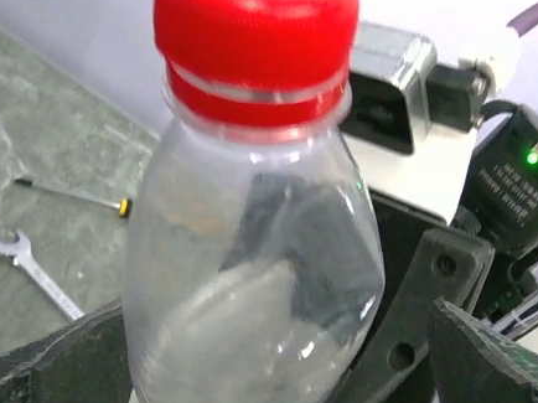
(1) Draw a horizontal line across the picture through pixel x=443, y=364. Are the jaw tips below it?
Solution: No.
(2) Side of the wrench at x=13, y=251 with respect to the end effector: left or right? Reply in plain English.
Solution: My answer: left.
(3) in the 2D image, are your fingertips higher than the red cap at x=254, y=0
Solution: No.
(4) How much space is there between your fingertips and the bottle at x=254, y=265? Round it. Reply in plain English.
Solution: Around 3 cm, I'd say.
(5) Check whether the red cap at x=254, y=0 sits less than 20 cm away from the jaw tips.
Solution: Yes
